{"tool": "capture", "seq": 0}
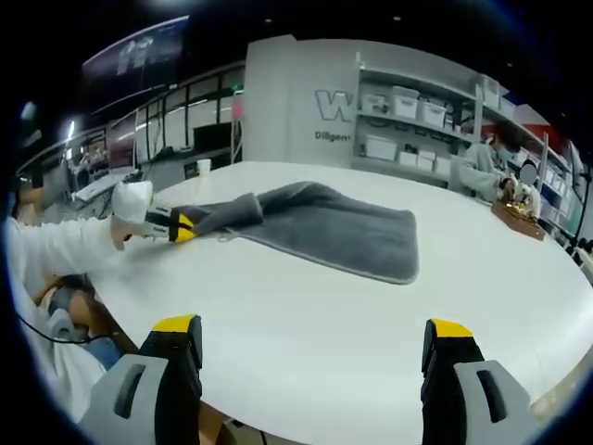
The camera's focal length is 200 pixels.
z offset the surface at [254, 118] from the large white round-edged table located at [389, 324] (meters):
2.3
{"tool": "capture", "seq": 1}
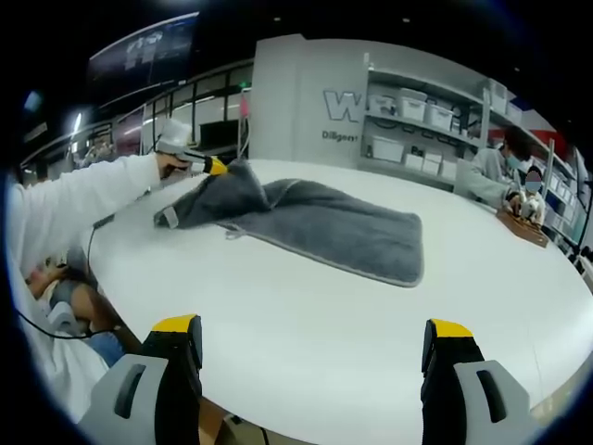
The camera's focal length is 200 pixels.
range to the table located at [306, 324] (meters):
0.2
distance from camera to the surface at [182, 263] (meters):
0.3
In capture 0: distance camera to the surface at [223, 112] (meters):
3.1
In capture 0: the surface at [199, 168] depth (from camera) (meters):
0.8
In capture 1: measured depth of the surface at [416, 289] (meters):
0.3
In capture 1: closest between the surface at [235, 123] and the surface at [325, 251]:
surface at [325, 251]
